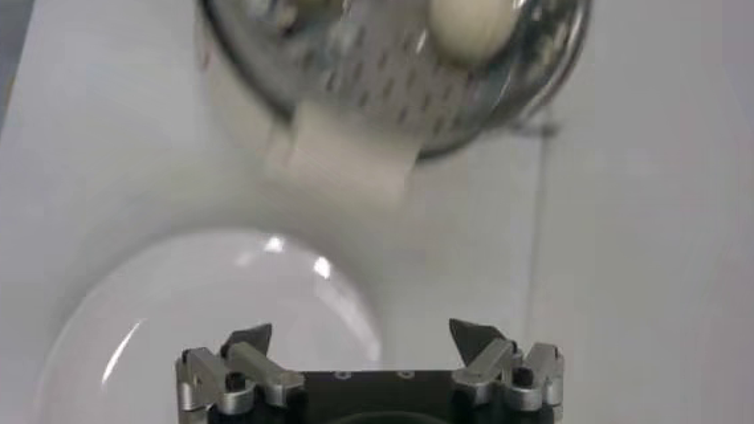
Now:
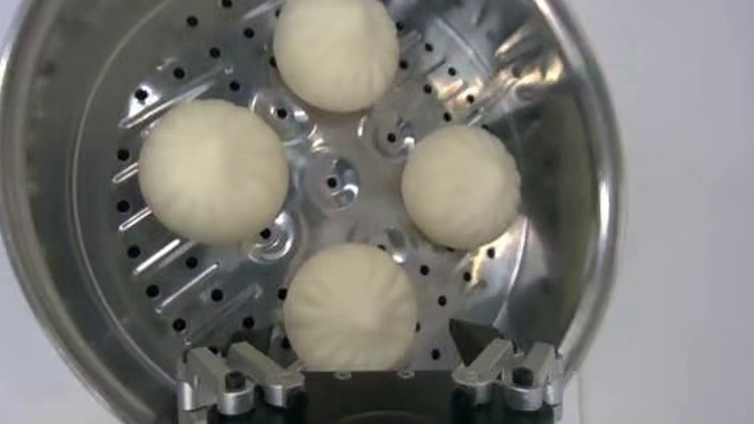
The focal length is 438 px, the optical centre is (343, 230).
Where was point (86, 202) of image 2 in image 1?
out of view
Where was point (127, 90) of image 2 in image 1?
out of view
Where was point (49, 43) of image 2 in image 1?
out of view
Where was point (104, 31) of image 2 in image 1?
out of view
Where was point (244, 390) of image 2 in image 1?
on the gripper
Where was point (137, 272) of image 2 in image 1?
out of view
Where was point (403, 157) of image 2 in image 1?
out of view
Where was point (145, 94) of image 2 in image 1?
out of view
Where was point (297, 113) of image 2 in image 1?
out of view
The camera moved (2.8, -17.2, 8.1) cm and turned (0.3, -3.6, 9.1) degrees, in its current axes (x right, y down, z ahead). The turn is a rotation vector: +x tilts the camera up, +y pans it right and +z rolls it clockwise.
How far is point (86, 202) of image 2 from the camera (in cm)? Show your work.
Match in image 1: out of view, so can't triangulate
Estimated depth ≈ 22.2 cm
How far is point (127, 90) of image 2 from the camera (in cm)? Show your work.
Match in image 1: out of view, so can't triangulate
Estimated depth ≈ 23.9 cm
